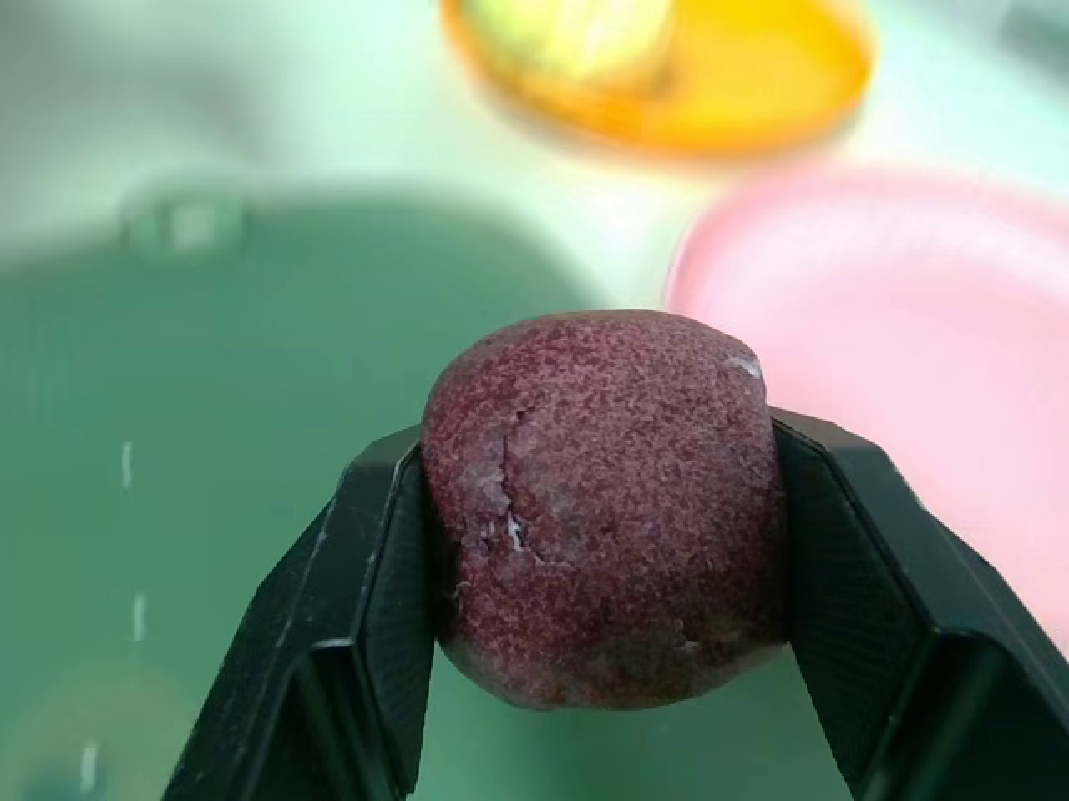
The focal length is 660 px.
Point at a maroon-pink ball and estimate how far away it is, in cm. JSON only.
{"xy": [598, 446], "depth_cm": 7.5}
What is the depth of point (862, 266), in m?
0.23
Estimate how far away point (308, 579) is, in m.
0.06
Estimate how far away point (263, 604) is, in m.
0.06
